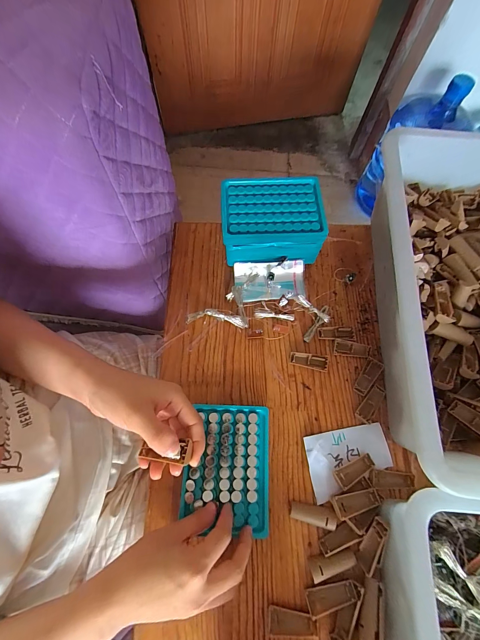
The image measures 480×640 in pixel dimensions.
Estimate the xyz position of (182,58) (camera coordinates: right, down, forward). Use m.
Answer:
(-0.196, -0.894, 0.969)

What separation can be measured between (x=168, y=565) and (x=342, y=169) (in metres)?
1.301

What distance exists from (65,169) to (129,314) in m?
0.246

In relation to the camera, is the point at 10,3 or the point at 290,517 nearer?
the point at 10,3

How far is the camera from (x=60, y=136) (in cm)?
22.7

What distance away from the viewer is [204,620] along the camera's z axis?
0.942ft

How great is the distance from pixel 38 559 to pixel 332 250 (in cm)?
51.9

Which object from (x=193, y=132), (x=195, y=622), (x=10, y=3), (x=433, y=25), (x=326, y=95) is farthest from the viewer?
(x=193, y=132)

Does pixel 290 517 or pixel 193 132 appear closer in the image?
pixel 290 517

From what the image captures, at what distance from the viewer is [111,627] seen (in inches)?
8.94

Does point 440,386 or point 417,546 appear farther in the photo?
point 440,386

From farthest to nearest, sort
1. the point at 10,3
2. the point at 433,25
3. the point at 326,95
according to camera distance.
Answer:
the point at 326,95, the point at 433,25, the point at 10,3

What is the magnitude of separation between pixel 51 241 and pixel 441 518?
19.42 inches

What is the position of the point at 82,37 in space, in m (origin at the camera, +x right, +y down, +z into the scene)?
(-0.126, -0.226, 0.227)

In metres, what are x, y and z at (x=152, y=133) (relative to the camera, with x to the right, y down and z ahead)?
(-0.112, -0.238, 0.362)

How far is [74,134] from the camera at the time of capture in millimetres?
230

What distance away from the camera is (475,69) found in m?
0.731

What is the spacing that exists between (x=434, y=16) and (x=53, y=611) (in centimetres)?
127.3

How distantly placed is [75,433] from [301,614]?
0.303 meters

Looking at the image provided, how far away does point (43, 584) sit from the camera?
0.955 feet

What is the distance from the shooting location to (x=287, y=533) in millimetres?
314

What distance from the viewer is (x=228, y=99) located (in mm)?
1130

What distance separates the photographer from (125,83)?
0.927 feet
